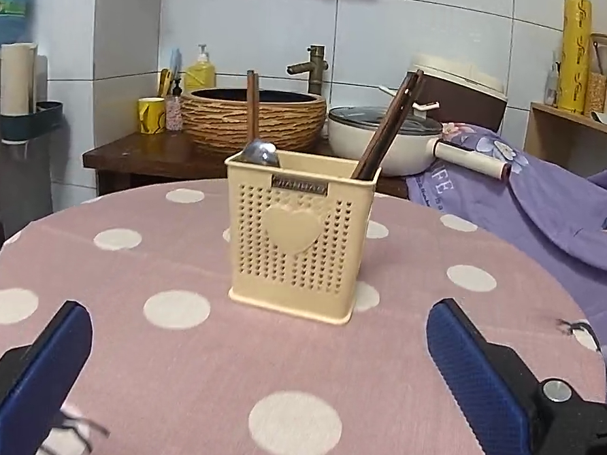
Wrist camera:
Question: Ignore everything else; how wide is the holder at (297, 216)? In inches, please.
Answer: Approximately 5.2 in.

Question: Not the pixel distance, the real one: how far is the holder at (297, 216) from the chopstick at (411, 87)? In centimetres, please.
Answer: Somewhere around 17.4 cm.

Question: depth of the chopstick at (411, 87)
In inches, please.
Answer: Roughly 15.6 in.

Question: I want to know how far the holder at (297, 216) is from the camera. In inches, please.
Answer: Somewhere near 15.3 in.

